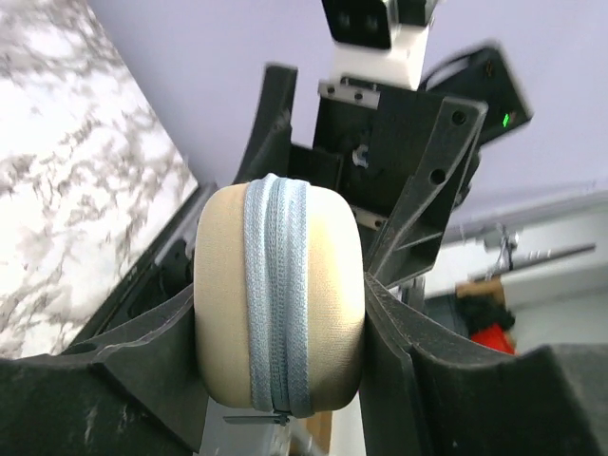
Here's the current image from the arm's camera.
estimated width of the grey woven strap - 1.6 centimetres
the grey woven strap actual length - 6.6 centimetres
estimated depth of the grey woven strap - 10.2 centimetres
